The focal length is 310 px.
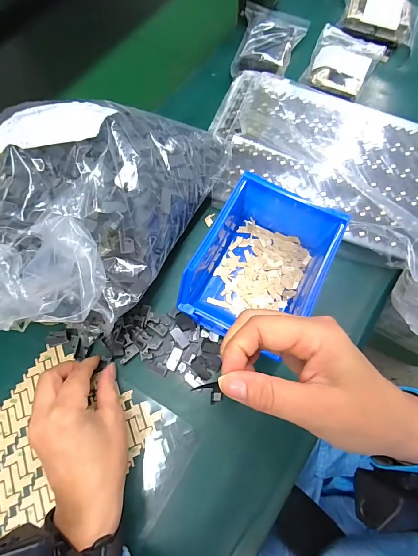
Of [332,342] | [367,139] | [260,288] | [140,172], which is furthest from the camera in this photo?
[367,139]

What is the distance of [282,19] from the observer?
0.428m

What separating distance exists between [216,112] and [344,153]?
17.0 centimetres

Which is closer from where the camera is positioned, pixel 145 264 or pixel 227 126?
pixel 145 264

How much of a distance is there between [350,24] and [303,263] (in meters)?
0.384

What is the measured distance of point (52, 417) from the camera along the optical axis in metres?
0.220

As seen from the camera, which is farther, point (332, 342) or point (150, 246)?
point (150, 246)

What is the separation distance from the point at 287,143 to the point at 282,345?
28.4cm

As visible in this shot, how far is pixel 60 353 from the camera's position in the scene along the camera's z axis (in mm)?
308

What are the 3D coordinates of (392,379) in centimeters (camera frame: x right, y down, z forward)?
(60.2, 33.4, 102.9)

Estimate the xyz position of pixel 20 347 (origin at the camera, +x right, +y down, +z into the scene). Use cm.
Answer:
(-18.5, 6.8, 30.7)

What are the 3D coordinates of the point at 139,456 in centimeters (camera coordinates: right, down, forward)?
(-6.2, 16.0, 28.0)

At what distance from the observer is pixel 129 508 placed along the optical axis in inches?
10.42

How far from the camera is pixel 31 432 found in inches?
8.92

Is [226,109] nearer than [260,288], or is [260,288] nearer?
[260,288]

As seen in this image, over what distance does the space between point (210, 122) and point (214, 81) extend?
2.84 inches

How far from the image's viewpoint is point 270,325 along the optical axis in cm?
17.6

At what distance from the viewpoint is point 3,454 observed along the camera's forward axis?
0.916 feet

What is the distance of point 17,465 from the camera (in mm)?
277

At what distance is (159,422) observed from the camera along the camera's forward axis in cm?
29.0

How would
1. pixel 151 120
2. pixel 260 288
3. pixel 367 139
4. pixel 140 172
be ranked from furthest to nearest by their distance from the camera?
pixel 367 139 > pixel 260 288 > pixel 151 120 > pixel 140 172

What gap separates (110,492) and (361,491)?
174 millimetres

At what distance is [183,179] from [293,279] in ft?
0.493
